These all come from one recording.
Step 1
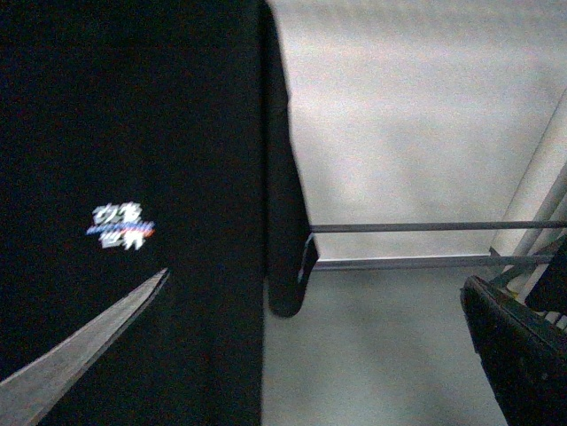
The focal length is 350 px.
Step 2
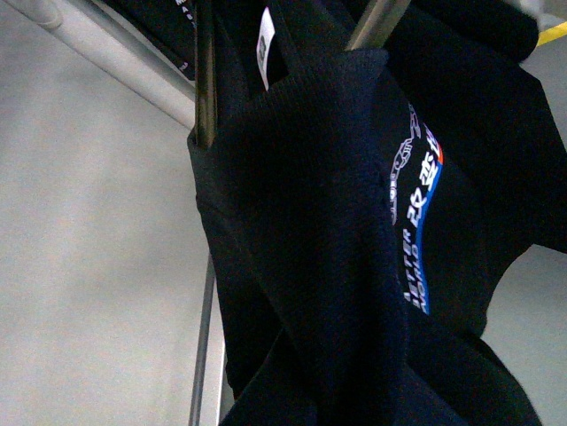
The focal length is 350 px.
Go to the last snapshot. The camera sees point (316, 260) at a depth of 6.7cm.
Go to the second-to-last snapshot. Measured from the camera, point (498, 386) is 8.4cm away.
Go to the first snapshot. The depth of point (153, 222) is 35.1cm.
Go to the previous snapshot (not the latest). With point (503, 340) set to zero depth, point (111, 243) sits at 27.0cm.
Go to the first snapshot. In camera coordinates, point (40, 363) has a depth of 6.5cm.
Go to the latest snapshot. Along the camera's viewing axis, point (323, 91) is 6.5cm out.
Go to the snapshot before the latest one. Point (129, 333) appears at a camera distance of 7.6cm.
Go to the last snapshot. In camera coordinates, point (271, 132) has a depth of 6.9cm.
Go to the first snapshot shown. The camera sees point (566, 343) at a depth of 7.2cm.
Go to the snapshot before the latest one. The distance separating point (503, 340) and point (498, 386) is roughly 1.2cm.
